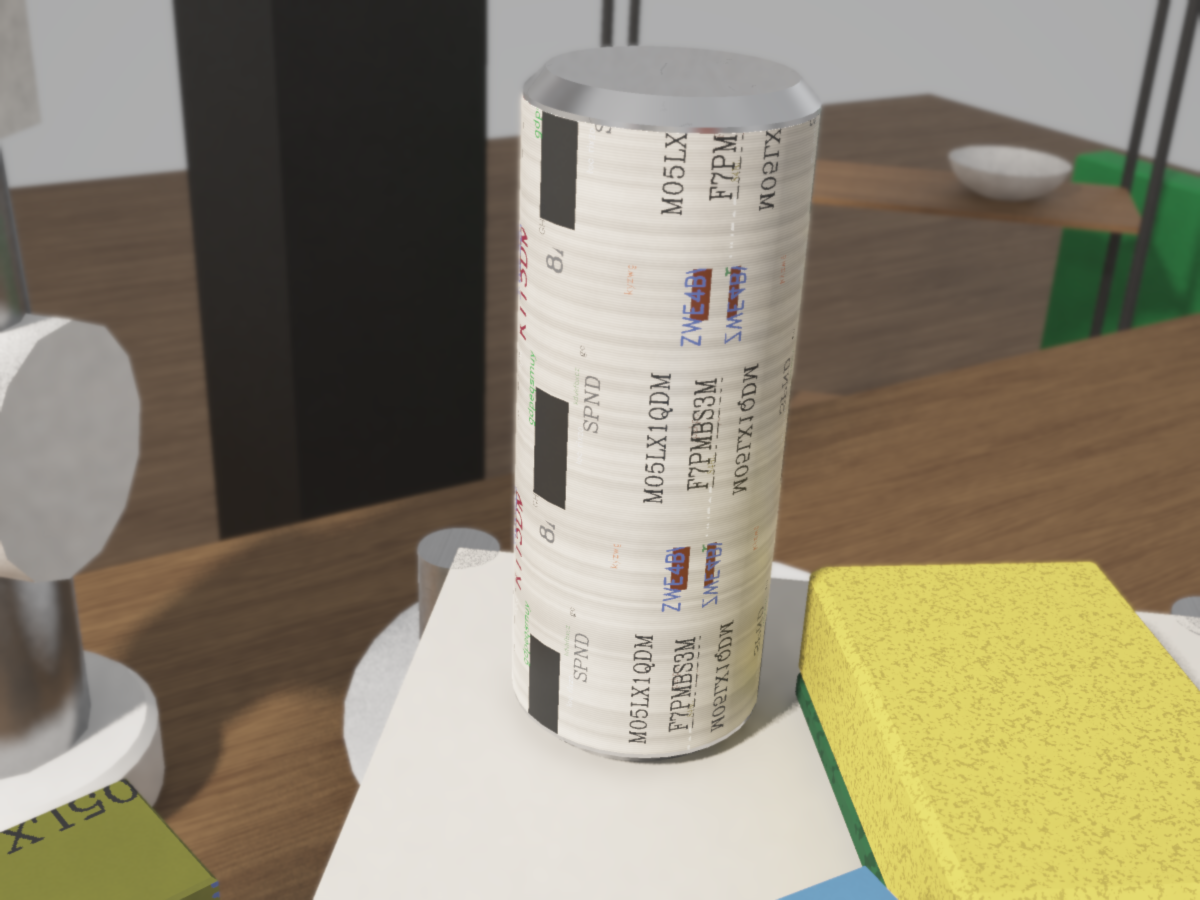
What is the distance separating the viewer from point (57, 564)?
1.589ft

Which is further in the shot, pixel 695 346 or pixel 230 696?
pixel 230 696

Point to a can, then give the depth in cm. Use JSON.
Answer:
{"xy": [653, 386], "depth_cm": 24.8}

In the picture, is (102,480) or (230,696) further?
(230,696)

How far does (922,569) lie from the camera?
0.979 feet

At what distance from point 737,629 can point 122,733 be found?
349 mm

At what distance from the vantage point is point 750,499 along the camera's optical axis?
0.872ft

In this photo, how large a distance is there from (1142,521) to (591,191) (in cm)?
66.0

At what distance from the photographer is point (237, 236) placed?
2015 millimetres

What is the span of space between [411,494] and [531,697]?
1.836m

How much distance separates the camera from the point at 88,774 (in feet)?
1.718

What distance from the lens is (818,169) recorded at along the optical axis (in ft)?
5.190

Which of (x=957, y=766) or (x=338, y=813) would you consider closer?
(x=957, y=766)

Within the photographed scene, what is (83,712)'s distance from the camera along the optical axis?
0.543 meters

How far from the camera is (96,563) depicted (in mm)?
2423

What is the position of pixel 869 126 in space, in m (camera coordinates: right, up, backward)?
(1.071, 1.285, -5.640)

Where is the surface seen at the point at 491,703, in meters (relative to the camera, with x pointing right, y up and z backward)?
(-0.023, -0.054, -0.304)

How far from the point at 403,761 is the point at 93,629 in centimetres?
43.5
